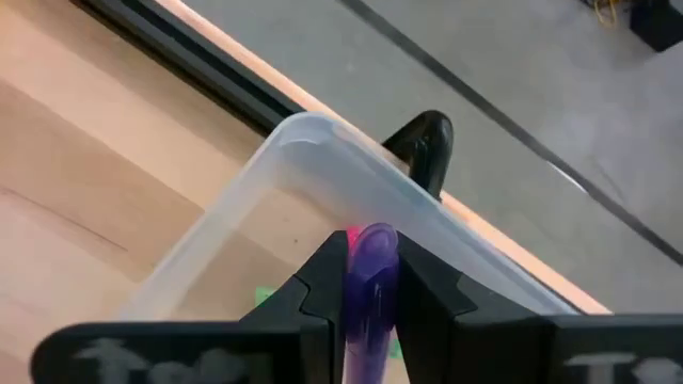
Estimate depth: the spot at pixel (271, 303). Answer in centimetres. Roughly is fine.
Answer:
I'd say 6 centimetres.
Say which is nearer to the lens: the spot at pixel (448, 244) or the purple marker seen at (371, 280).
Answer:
The purple marker seen at (371, 280) is closer.
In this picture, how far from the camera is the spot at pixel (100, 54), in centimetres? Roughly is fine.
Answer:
Roughly 18 centimetres.
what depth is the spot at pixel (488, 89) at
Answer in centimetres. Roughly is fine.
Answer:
Roughly 154 centimetres.
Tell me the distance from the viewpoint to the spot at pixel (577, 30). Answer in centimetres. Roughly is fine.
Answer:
193 centimetres, roughly.
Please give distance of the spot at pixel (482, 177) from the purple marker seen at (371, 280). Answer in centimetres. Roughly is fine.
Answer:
My estimate is 140 centimetres.
